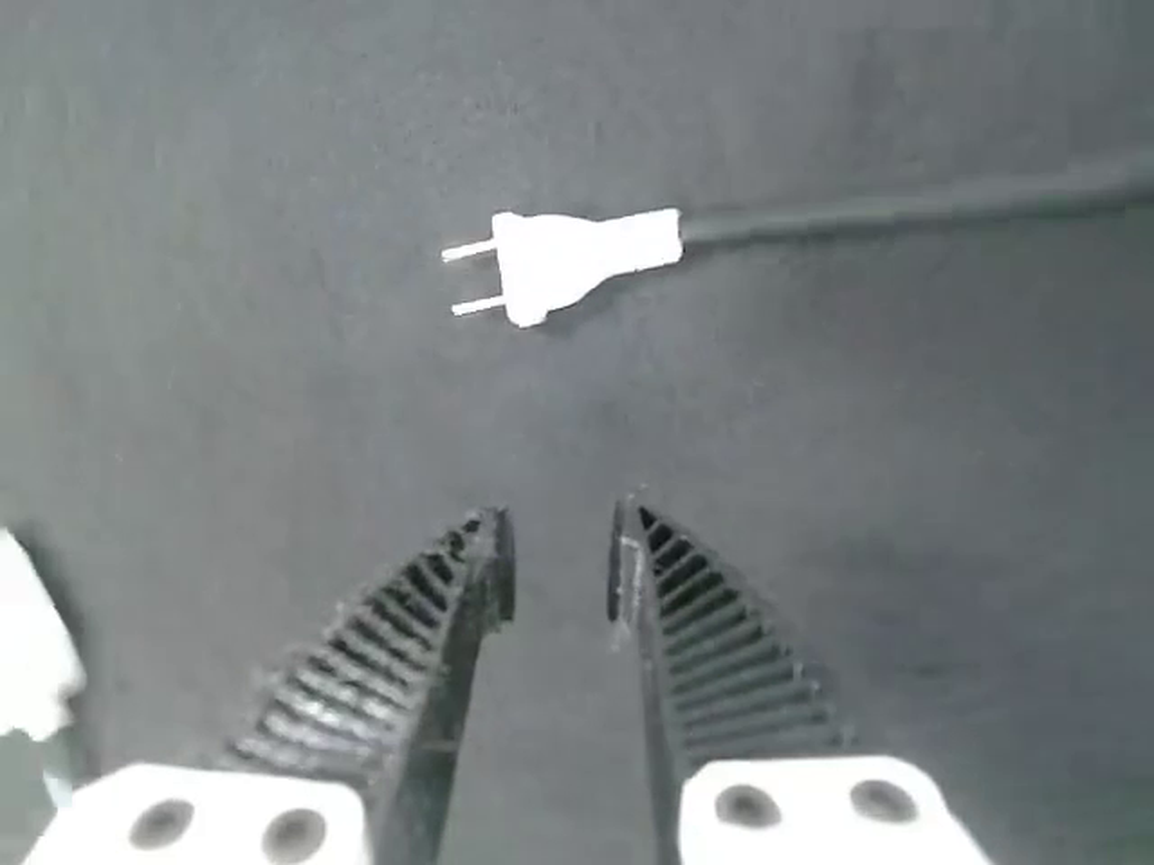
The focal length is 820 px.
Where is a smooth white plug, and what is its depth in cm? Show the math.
Pixel: (554, 256)
Endpoints: (561, 215), (563, 307)
Size in the image = √((563 - 561)² + (307 - 215)²) = 92 px
Physical size ≈ 2.0 cm
Distance from the camera = focal length · physical size / size in the image = 820 · 2.0 / 92 = 17.8 cm
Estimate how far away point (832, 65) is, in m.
0.158
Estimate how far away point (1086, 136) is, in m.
0.144
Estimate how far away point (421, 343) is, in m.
0.197
